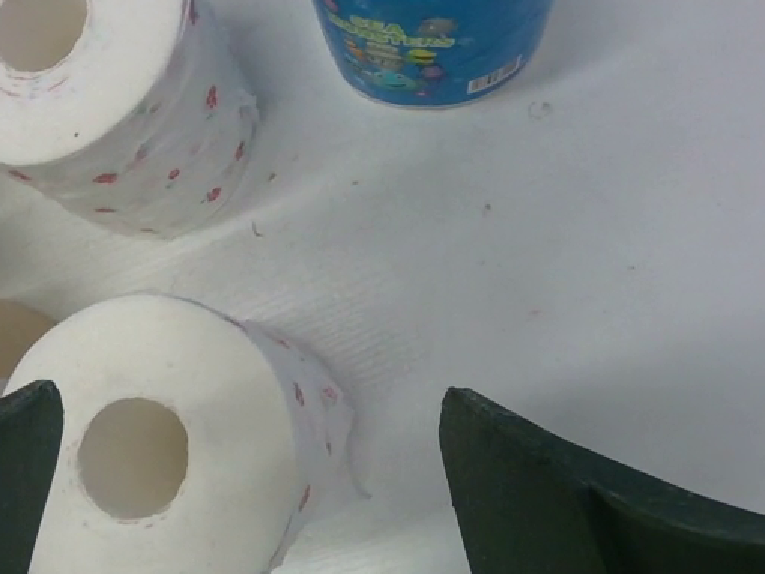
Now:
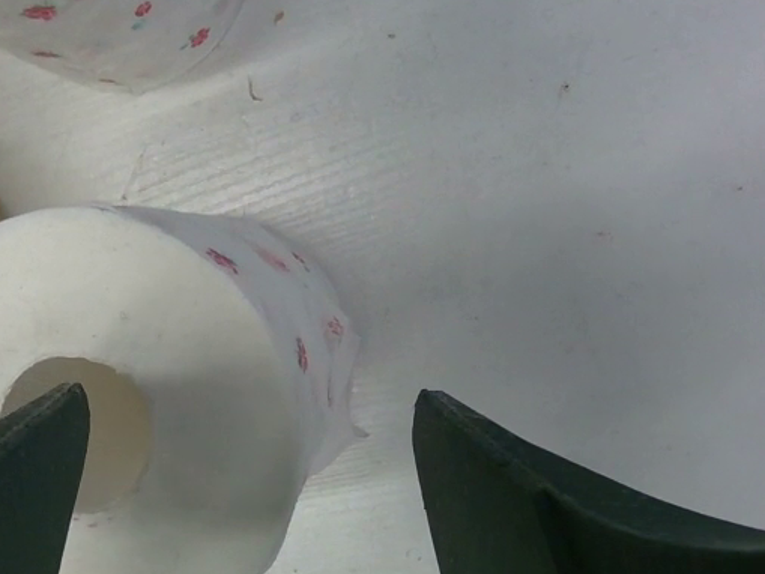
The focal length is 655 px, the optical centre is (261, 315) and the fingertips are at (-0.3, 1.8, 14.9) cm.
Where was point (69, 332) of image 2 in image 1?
[131, 380]
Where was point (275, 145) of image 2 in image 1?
[275, 267]
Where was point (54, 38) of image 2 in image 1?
[113, 197]
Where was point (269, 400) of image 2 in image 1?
[274, 417]
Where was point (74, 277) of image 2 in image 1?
[134, 340]
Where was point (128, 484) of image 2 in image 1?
[175, 490]
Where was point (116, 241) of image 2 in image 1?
[164, 312]
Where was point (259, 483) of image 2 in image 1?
[270, 482]
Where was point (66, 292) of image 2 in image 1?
[129, 351]
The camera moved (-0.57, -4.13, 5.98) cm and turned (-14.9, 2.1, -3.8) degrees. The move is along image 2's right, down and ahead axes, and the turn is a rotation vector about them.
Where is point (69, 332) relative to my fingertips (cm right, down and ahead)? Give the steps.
In image 1: (131, 380)
Lens distortion: small
Without the rotation = (131, 380) rotated by (14.9, -2.1, 3.8) degrees = (106, 199)
Disparity in y = 199 - 332 = -133 px
Pixels from centre = 199 - 315 = -116 px
Depth = (focal length * move down - pixels from centre * move ahead) / disparity = (655 * (-4.13) - (-116) * 5.98) / (-133) = (-2705.15 - (-693.68)) / (-133) = -2011.47 / (-133) = 15.1 cm
Right of the camera = (x - centre x) * depth / focal length = (69 - 261) * 15.1 / 655 = -4.4 cm
Down from the camera = (y - centre y) * depth / focal length = (332 - 315) * 15.1 / 655 = 0.4 cm
From the fingertips = (right, down, depth) - fingertips = (-4.4, 0.4, 15.1) - (-0.3, 1.8, 14.9) = (-4.1, -1.4, 0.2) cm
Between the fingers? maybe
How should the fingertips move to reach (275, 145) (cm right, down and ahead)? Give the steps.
In image 1: (275, 267)
Lens distortion: small
Without the rotation = (275, 267) rotated by (14.9, -2.1, 3.8) degrees = (260, 89)
Disparity in y = 89 - 145 = -56 px
Pixels from centre = 89 - 315 = -226 px
Depth = (focal length * move down - pixels from centre * move ahead) / disparity = (655 * (-4.13) - (-226) * 5.98) / (-56) = (-2705.15 - (-1351.48)) / (-56) = -1353.67 / (-56) = 24.2 cm
Right of the camera = (x - centre x) * depth / focal length = (275 - 261) * 24.2 / 655 = 0.5 cm
Down from the camera = (y - centre y) * depth / focal length = (145 - 315) * 24.2 / 655 = -6.3 cm
From the fingertips = (right, down, depth) - fingertips = (0.5, -6.3, 24.2) - (-0.3, 1.8, 14.9) = (0.8, -8.1, 9.3) cm
Between the fingers? no
